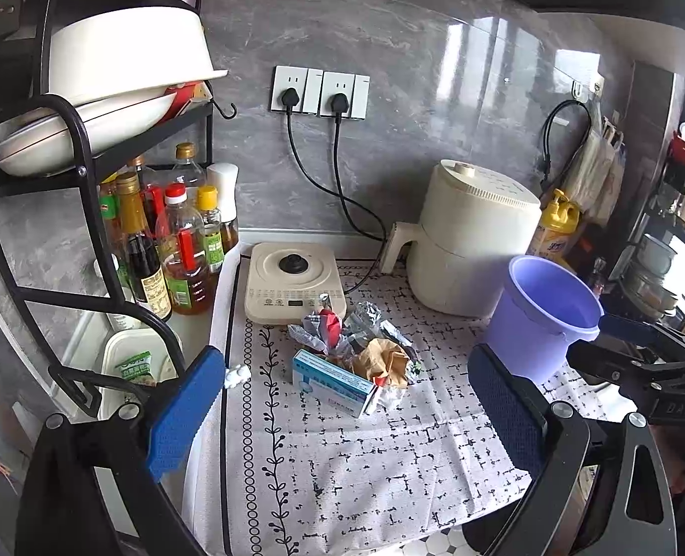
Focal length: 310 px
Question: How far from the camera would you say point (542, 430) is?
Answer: 0.063 meters

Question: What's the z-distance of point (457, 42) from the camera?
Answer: 0.446 meters

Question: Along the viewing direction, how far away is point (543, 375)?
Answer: 0.408 meters

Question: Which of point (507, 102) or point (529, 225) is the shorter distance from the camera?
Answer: Point (529, 225)

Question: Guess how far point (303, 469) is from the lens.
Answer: 0.315 meters

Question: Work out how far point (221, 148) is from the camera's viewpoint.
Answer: 0.519 meters

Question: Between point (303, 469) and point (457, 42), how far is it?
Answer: 0.762 meters

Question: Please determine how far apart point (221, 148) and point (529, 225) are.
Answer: 0.582 meters

